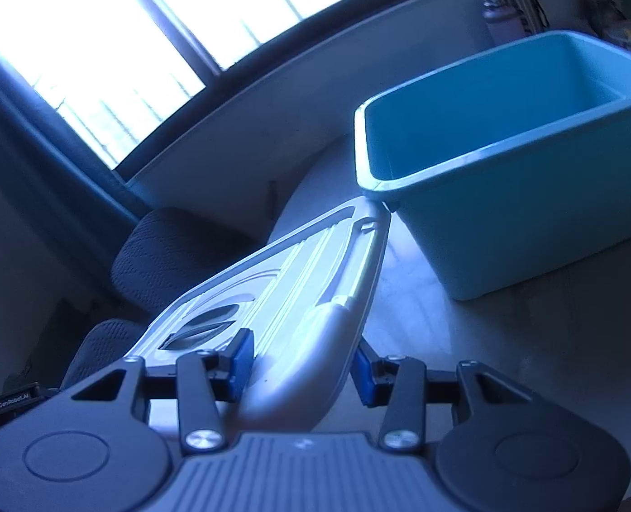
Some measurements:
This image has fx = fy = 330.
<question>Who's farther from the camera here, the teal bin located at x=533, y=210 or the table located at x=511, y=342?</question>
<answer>The table sits farther back.</answer>
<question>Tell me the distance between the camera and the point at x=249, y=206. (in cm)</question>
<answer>About 100.7 cm.</answer>
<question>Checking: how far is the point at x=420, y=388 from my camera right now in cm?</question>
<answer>The camera is 7.6 cm from the point at x=420, y=388.</answer>
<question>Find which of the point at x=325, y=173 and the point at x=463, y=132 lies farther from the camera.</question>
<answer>I'd go with the point at x=325, y=173.</answer>
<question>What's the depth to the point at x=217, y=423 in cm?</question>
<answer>I'd say 6.0 cm.</answer>
